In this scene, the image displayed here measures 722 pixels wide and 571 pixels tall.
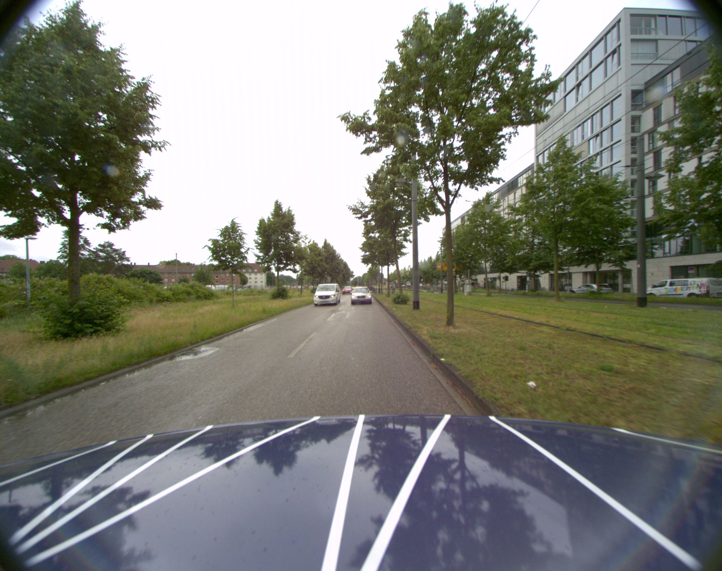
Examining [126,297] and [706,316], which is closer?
[706,316]

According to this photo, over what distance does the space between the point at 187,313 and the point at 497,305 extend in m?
20.4

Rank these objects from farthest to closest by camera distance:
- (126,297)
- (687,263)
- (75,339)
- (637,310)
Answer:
(687,263)
(126,297)
(637,310)
(75,339)

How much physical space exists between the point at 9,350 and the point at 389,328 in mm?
10898

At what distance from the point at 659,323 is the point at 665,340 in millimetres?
4139

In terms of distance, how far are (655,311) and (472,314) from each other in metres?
8.63

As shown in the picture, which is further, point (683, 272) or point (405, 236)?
point (683, 272)

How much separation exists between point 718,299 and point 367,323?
86.9 feet

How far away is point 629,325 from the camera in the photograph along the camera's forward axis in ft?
29.3

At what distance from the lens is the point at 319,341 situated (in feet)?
25.4

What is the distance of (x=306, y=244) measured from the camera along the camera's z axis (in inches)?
1501

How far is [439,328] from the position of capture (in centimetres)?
890

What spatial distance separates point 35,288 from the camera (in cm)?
1545

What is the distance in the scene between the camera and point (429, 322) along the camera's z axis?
9982mm

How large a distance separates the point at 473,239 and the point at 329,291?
17.2m

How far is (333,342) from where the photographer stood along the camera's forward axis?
301 inches

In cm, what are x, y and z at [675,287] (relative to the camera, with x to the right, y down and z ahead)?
(2774, -10, 2245)

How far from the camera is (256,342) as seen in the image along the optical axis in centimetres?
814

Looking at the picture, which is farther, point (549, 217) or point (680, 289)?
point (680, 289)

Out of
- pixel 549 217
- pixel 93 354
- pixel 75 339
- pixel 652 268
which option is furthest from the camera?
pixel 652 268

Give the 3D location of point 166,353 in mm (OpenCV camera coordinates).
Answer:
(-4992, 1647, 6471)

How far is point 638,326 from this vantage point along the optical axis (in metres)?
8.59

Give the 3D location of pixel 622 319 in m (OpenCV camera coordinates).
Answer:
(10.31, 1.24, 10.03)
